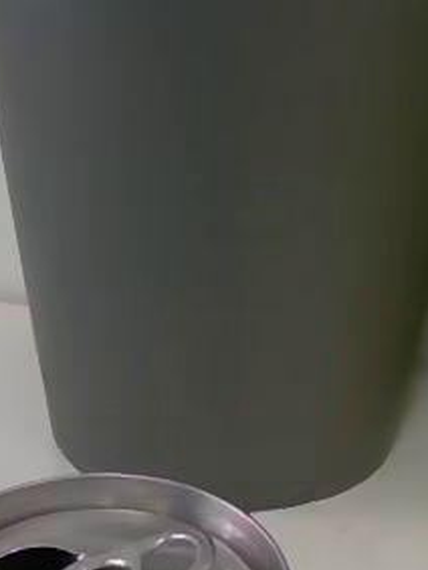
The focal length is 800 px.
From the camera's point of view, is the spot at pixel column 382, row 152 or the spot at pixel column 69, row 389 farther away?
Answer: The spot at pixel column 69, row 389 is the farther one.
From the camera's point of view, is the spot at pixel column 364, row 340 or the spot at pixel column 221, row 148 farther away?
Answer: The spot at pixel column 364, row 340 is the farther one.
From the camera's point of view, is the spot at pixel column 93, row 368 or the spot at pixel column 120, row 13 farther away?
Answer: The spot at pixel column 93, row 368 is the farther one.
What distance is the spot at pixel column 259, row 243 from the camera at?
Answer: Roughly 260 millimeters.
